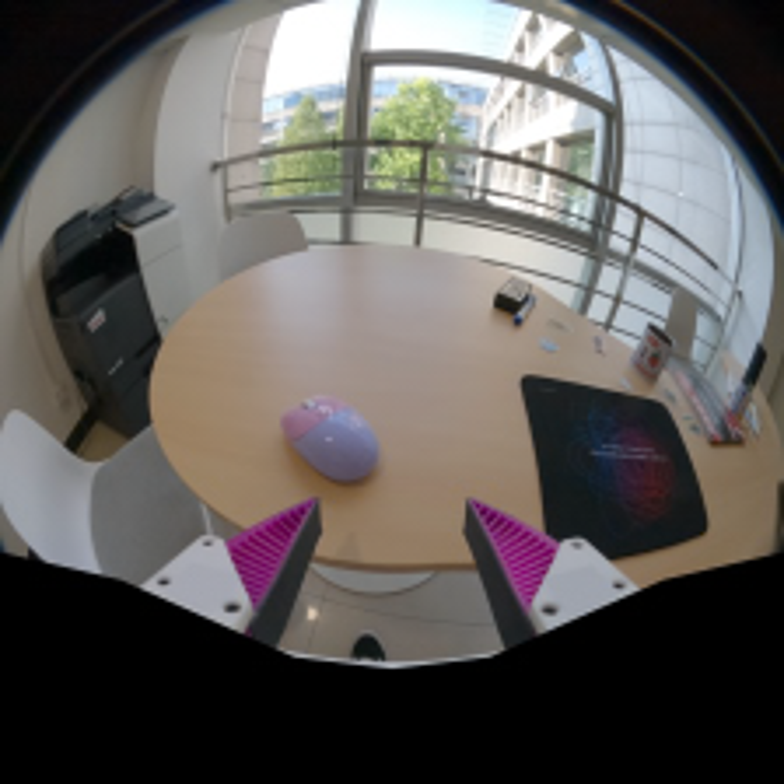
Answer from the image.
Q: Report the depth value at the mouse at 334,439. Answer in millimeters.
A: 244 millimeters
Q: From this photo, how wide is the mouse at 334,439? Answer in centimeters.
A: 6 centimeters
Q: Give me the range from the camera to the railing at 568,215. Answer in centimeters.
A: 129 centimeters
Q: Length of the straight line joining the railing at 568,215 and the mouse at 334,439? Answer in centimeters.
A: 179 centimeters
